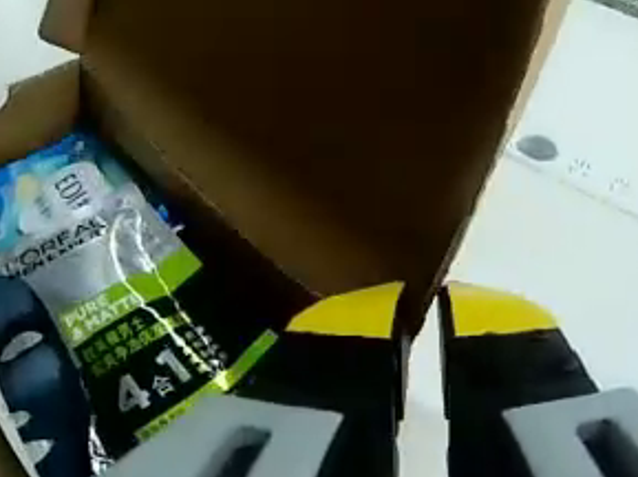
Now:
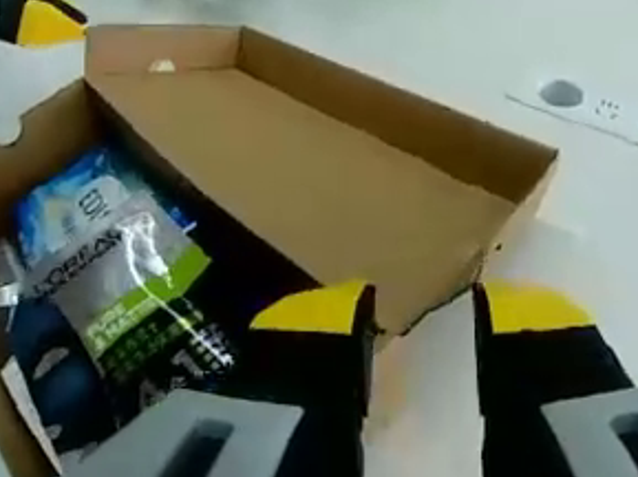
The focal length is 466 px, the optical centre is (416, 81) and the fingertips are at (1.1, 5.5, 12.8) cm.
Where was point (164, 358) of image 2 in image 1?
[148, 356]
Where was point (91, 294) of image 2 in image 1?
[71, 281]
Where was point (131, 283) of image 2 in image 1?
[114, 276]
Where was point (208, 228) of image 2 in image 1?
[196, 232]
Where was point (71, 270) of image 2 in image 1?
[49, 253]
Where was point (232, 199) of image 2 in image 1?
[228, 204]
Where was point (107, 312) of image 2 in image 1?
[88, 302]
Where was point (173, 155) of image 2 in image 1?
[167, 152]
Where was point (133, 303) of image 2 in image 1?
[117, 297]
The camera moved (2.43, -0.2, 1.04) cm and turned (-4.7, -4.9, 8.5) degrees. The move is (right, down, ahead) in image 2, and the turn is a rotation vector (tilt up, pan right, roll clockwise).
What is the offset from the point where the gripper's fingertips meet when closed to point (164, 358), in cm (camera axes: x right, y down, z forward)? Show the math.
In image 1: (148, 356)
Lens distortion: too large to triangulate
Depth by eye ~ 14.0 cm
Right of the camera ~ -10.0 cm
Down from the camera ~ 10.9 cm
Offset = (right, down, depth) - fingertips = (-10.0, 10.9, 14.0) - (1.1, 5.5, 12.8) = (-11.1, 5.4, 1.2) cm
If I closed now, would that point be between the fingertips? no
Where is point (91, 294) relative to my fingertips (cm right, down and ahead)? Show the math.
In image 1: (71, 281)
Lens distortion: too large to triangulate
Depth by eye ~ 16.0 cm
Right of the camera ~ -15.1 cm
Down from the camera ~ 9.9 cm
Offset = (right, down, depth) - fingertips = (-15.1, 9.9, 16.0) - (1.1, 5.5, 12.8) = (-16.2, 4.4, 3.2) cm
If I closed now, would that point be between the fingertips? no
